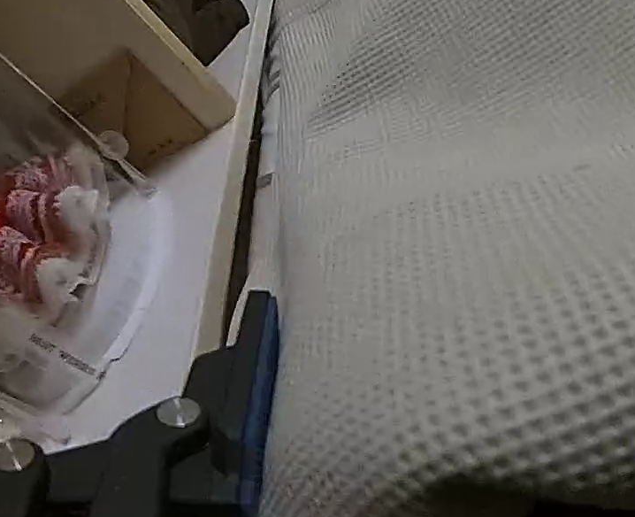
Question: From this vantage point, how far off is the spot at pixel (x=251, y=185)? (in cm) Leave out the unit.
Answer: 36

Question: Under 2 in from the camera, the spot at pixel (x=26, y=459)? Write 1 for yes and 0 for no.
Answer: 0

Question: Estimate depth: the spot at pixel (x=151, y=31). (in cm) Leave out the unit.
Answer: 31

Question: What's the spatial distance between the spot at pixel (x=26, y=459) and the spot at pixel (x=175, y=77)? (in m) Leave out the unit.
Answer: 0.31

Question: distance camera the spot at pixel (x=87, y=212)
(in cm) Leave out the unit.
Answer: 31

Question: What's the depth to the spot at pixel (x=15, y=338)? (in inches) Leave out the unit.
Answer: 10

